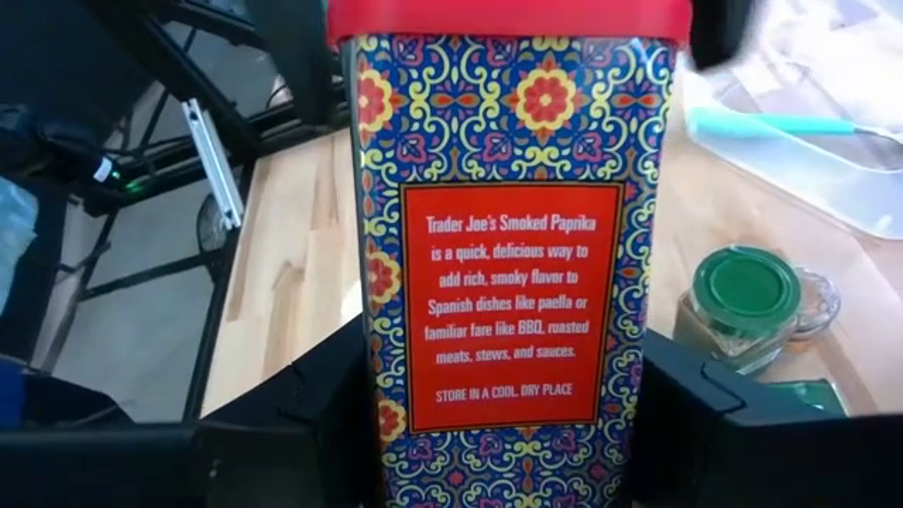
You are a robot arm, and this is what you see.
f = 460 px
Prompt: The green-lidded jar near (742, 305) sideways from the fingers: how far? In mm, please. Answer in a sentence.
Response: The lateral move that lines the hand up with the green-lidded jar near (742, 305) is 125 mm to the right.

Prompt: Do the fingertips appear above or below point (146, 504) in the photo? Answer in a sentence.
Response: The fingertips appear above point (146, 504) in the photo.

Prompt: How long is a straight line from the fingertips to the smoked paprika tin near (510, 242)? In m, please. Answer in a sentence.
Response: From the end effector fingertips to the smoked paprika tin near (510, 242) it is 0.049 m.

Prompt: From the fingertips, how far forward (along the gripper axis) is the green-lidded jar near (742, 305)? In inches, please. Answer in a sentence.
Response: The along-axis distance from the fingertips to the green-lidded jar near (742, 305) works out to 3.7 in.

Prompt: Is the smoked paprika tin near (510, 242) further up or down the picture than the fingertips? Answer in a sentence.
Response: The smoked paprika tin near (510, 242) is further up in the picture.

